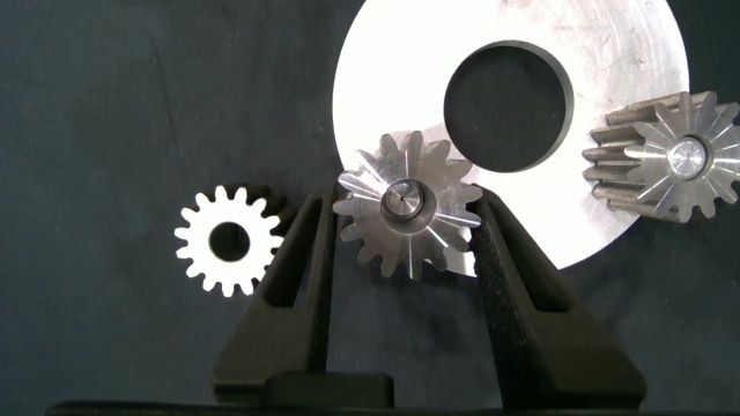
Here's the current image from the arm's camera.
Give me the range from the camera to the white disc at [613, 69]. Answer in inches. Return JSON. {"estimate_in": 5.8}
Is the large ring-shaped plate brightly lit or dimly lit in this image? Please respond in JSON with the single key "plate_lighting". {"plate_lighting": "brightly lit"}
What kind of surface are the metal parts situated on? A dark, flat surface
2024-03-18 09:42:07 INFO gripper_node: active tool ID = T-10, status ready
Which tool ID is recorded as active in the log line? T-10
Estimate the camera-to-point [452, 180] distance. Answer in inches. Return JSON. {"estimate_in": 4.1}
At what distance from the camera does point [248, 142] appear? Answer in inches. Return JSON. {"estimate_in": 6.3}
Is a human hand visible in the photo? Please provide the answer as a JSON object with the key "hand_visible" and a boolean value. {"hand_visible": false}
